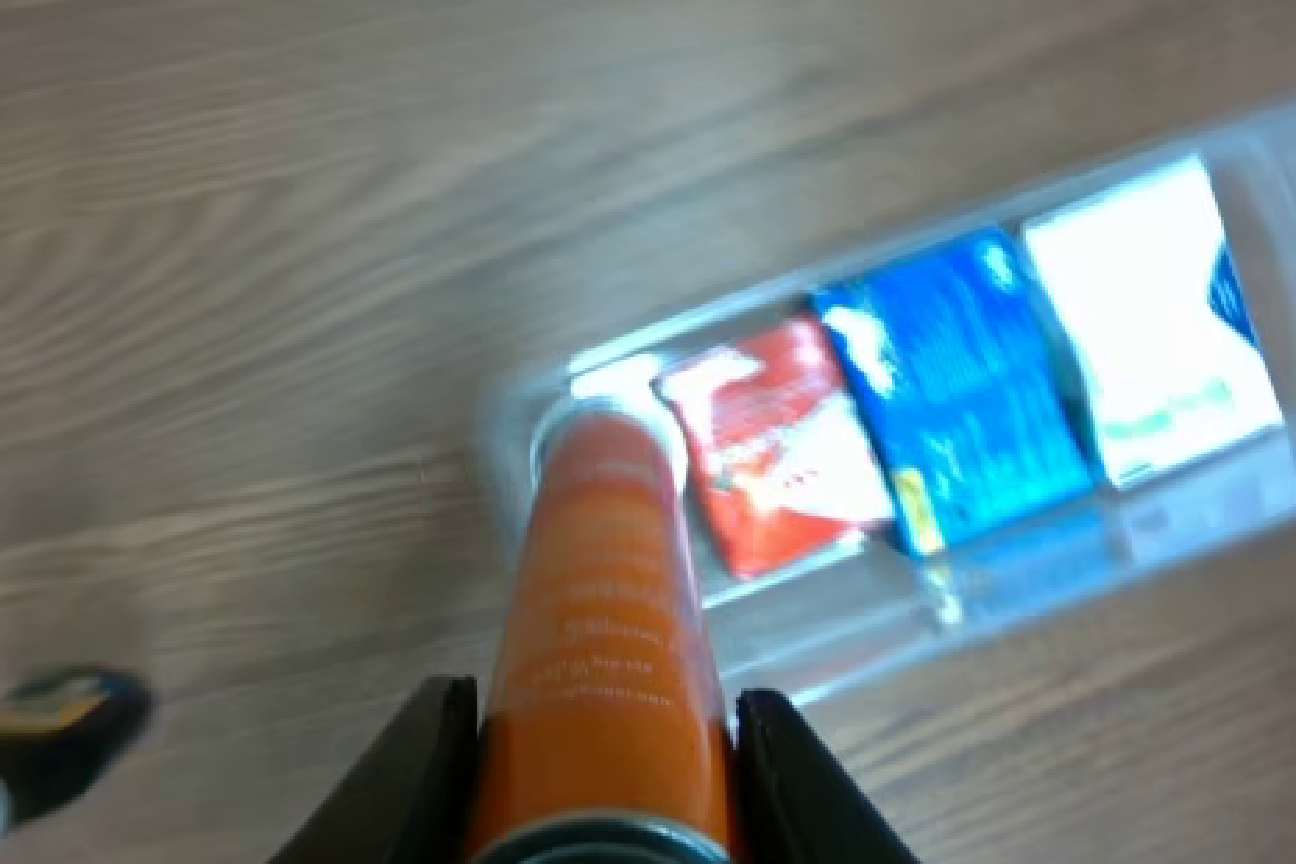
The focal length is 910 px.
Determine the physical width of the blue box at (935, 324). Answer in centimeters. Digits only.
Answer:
7.8
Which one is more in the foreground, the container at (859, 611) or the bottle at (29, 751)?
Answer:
bottle
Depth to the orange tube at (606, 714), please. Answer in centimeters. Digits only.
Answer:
8.5
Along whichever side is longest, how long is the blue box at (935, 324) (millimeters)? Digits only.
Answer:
113
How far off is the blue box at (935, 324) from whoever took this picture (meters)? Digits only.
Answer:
0.359
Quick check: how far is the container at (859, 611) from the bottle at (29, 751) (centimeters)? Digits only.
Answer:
32.3
